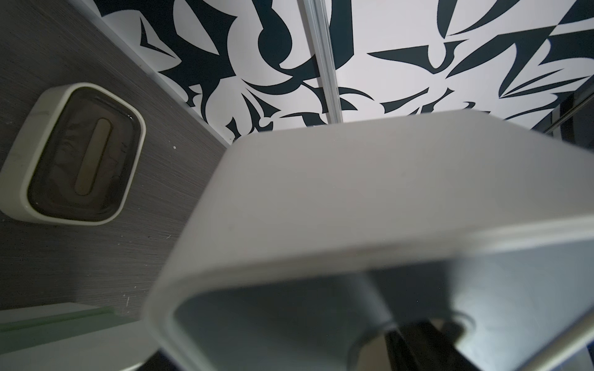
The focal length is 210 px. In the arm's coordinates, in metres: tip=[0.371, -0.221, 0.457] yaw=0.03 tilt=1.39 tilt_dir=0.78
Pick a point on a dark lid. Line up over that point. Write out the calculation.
Dark lid: pixel (77, 154)
Where the gripper would land: left of the image
Gap right in the image: about 0.092 m
Gap up in the image: about 0.136 m
Image right, in the arm's axes = (cos(yaw), sin(yaw)) = (cos(0.03), sin(0.03)) = (1.000, 0.030)
Image up, in the arm's axes = (-sin(yaw), cos(yaw)) = (-0.030, 1.000)
Move = gap right * image right + gap up * image up = 0.092 * (1.000, 0.030) + 0.136 * (-0.030, 1.000) = (0.088, 0.139) m
Goal = tip + move = (0.371, -0.221) + (0.088, 0.139) = (0.459, -0.082) m
Length of the move = sqrt(0.088^2 + 0.139^2) = 0.165 m
Lined up before the move (within 0.02 m)? 0.165 >= 0.02, so no
